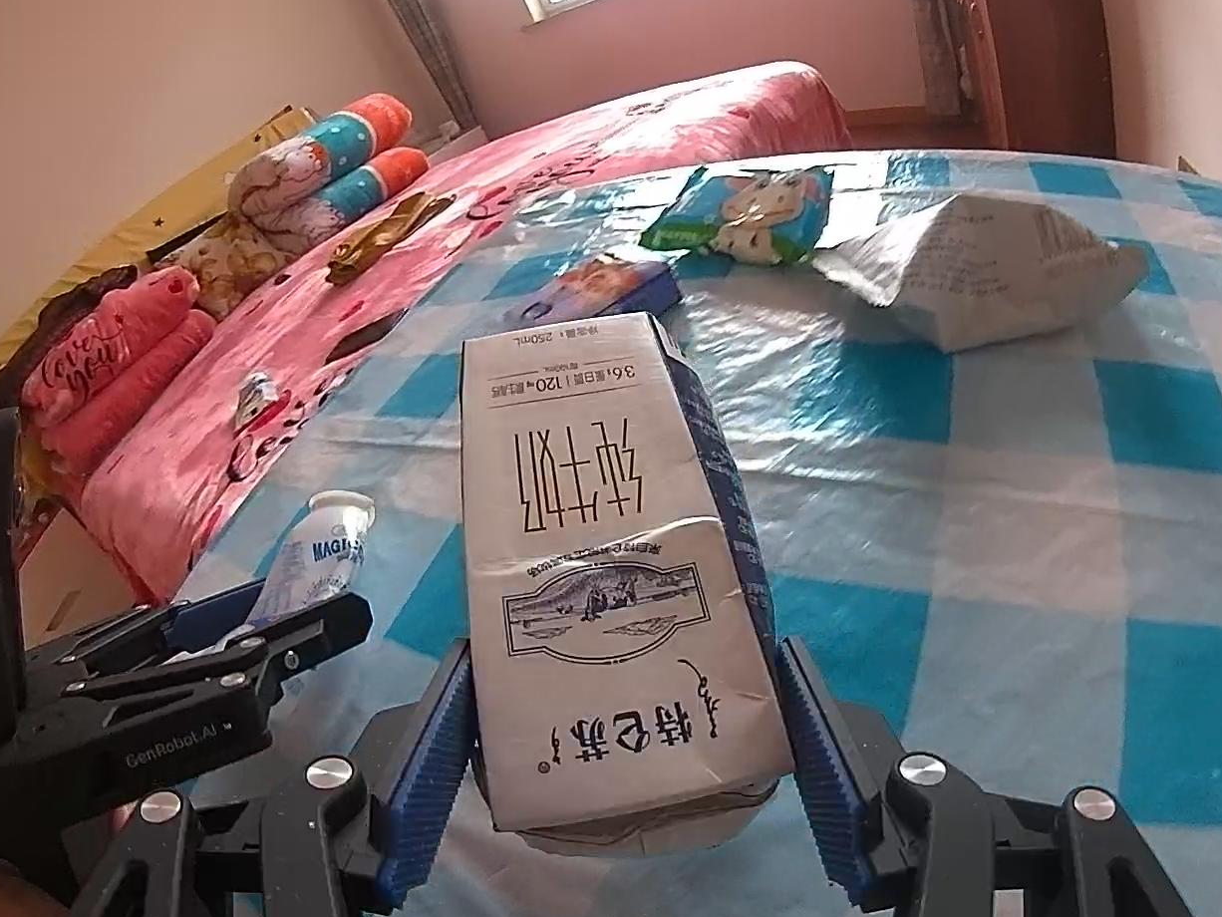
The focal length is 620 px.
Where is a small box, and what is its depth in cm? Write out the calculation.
Pixel: (621, 613)
Opposite edges: (470, 604), (761, 567)
Size in pixels = sqrt((761 - 470)^2 + (604 - 567)^2) = 293 px
Physical size: about 5.5 cm
Depth = focal length * physical size / size in pixels = 620 * 5.5 / 293 = 11.6 cm
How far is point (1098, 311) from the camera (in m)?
0.18
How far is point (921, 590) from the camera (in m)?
0.15
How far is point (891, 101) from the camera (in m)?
2.01
